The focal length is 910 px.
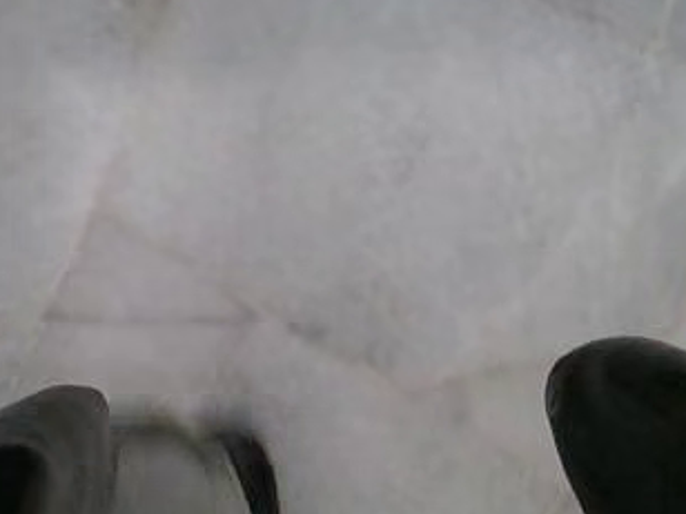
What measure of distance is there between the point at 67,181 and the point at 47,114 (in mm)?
50

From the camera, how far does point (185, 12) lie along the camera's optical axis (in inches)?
25.11

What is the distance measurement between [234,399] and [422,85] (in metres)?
0.253

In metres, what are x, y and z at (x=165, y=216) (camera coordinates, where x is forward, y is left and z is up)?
(0.627, 0.125, 0.028)

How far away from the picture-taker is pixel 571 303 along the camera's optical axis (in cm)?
64.1

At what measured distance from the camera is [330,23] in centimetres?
64.4

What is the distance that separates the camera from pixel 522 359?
0.635 m

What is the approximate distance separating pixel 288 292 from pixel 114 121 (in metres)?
0.172

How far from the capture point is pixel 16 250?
2.038ft

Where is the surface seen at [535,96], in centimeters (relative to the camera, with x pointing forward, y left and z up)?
(65.0, -12.8, 10.8)

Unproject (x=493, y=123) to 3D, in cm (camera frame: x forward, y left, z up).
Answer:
(64.6, -10.0, 9.0)

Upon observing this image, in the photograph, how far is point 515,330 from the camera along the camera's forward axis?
0.636 m

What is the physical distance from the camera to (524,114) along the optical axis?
2.126 feet

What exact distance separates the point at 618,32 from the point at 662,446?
621 millimetres

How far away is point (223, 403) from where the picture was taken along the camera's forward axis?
62.9cm

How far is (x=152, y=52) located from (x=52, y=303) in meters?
0.192

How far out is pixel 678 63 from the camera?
26.00 inches

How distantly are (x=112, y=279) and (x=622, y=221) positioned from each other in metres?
0.354
